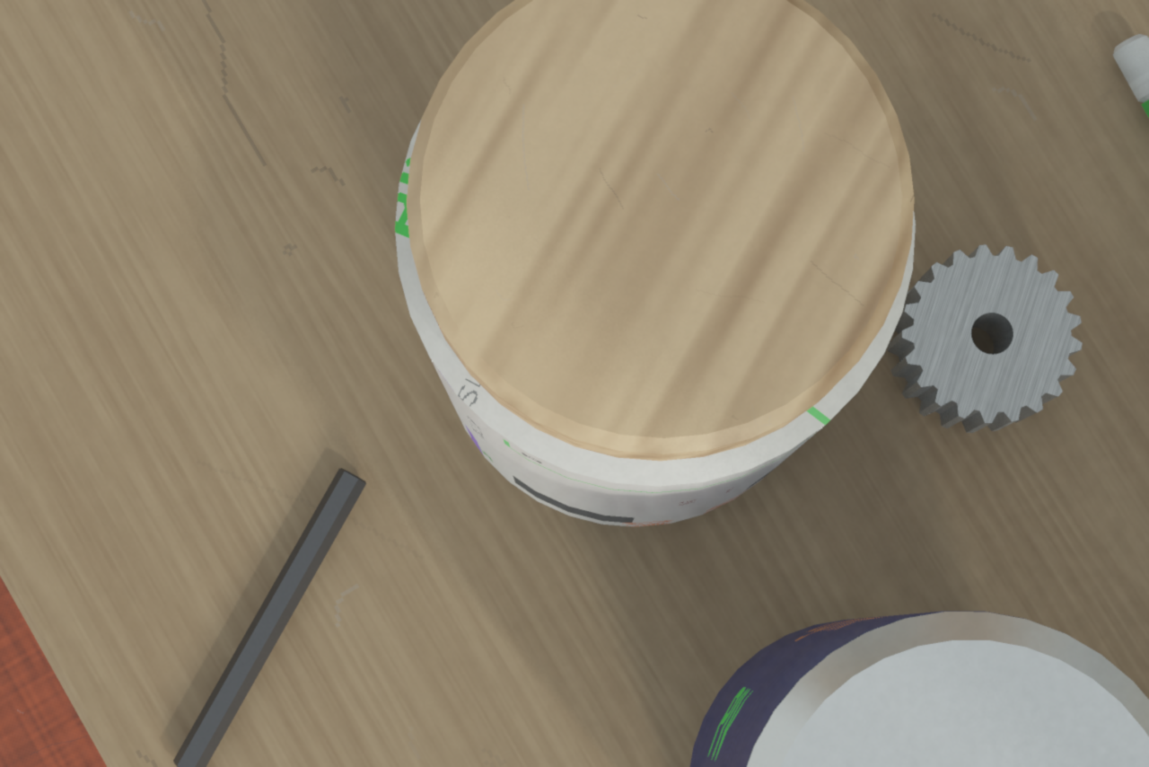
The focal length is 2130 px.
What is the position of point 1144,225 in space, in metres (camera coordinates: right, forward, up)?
(0.114, 0.428, 0.032)

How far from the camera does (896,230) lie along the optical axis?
0.292 meters

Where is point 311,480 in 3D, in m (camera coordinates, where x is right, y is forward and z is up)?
(-0.052, 0.421, -0.019)

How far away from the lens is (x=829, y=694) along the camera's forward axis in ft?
0.970

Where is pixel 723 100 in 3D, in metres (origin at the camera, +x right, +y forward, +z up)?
(0.020, 0.294, 0.039)

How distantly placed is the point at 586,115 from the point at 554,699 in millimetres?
157

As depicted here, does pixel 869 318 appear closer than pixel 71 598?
Yes

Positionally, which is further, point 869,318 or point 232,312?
point 232,312

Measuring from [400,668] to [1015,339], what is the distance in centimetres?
13.5

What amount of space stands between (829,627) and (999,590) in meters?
0.063

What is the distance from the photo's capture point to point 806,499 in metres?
0.421

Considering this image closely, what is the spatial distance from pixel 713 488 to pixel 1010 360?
99 mm

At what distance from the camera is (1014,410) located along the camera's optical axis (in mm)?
404

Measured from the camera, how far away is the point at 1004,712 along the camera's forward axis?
0.295 m

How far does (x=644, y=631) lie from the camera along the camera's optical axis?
418mm

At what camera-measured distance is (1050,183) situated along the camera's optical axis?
42.9 centimetres

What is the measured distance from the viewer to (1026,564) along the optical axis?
41.9cm

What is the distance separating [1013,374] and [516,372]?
0.147 metres

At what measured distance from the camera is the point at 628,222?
11.49 inches

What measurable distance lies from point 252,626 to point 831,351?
16.6 cm
